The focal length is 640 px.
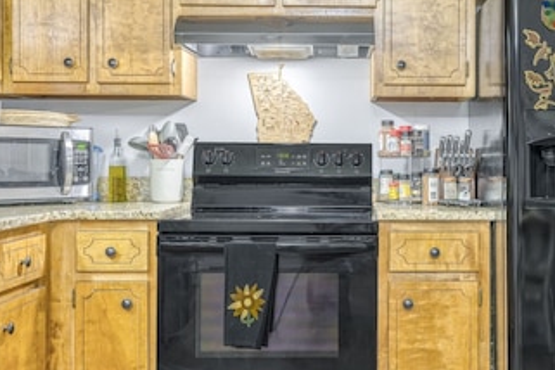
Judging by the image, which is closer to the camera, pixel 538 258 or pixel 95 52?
pixel 538 258

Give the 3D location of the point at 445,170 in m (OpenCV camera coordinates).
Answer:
(0.71, -0.06, 2.67)

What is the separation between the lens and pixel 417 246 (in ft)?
7.66

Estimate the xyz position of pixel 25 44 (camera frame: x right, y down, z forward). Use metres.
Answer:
(-1.02, -0.58, 2.79)

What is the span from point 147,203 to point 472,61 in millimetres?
1508

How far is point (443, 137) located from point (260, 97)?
856 millimetres

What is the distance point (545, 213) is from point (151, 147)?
163 cm

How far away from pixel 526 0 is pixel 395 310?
1189 millimetres

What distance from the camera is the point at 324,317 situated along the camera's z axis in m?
2.31

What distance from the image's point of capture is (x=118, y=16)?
2.74 m

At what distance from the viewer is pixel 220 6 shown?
8.85 feet

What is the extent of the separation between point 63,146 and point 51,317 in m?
0.68

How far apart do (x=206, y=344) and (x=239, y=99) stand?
1.16 meters

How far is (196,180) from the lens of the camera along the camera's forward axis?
2627 mm

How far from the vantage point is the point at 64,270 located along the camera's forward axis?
247cm

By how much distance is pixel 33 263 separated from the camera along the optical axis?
2347 mm

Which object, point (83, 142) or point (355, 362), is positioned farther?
point (83, 142)

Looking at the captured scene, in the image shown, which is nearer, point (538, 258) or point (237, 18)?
point (538, 258)

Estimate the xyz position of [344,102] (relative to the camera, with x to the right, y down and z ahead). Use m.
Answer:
(0.32, -0.38, 2.96)

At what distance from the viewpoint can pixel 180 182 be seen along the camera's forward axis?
2876 mm

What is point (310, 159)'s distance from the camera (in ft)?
8.44
